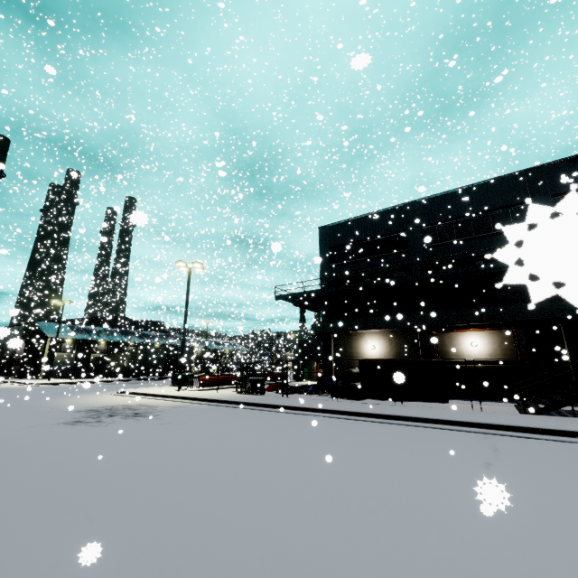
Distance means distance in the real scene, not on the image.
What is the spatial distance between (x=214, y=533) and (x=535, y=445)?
8803 millimetres

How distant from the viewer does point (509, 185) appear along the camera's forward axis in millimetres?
20500

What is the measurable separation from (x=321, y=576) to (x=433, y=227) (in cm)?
2402

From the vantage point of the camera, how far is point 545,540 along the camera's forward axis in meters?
3.66

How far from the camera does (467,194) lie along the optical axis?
71.8 feet

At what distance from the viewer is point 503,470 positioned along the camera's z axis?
6027mm

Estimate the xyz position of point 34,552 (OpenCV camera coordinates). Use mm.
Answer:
(-3024, 3131, 3438)

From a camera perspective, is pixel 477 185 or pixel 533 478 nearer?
pixel 533 478

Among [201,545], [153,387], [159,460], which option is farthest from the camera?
[153,387]

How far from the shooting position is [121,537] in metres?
3.72

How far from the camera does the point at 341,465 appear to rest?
6383 millimetres

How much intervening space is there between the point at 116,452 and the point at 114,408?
8.86 metres

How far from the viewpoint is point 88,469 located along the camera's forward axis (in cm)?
622

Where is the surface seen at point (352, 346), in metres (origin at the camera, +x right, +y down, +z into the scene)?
(5.35, 4.82, 24.30)

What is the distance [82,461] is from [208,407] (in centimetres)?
856

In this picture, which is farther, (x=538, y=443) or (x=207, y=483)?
(x=538, y=443)

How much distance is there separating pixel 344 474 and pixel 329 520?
1.87m

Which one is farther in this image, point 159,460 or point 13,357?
point 13,357

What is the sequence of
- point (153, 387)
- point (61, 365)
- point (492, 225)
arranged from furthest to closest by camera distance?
1. point (61, 365)
2. point (153, 387)
3. point (492, 225)

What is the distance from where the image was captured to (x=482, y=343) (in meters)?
19.4

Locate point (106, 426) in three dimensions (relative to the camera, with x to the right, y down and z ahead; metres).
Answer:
(-6.62, 4.99, 10.47)

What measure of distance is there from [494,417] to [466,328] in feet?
30.0

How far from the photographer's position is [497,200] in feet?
68.0
